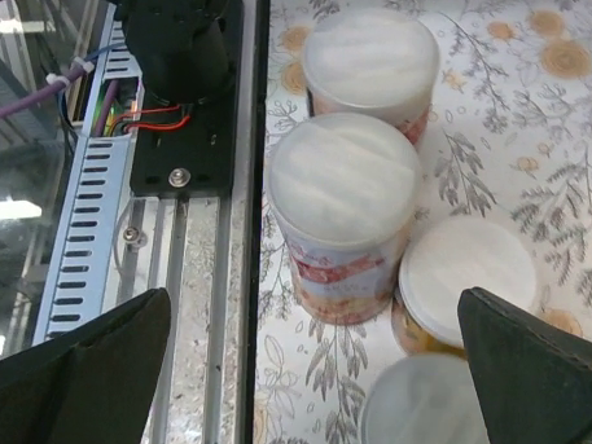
Operator: Which edge of the image, left or right, should be trimmed inward to remove the small can at <464, 253> while keeping the white-lidded can at <369, 58>?
Robot: right
Operator: If a robot asked for the item further left, in the camera's view, chose wrongly, which did it take, the white-lidded can at <369, 58> or the small can at <464, 253>?
Robot: the small can
Operator: Sorting by position in the frame with the lowest in the image listed first, which of the small can at <464, 253> or the white-lidded can at <369, 58> comes first?
Robot: the small can
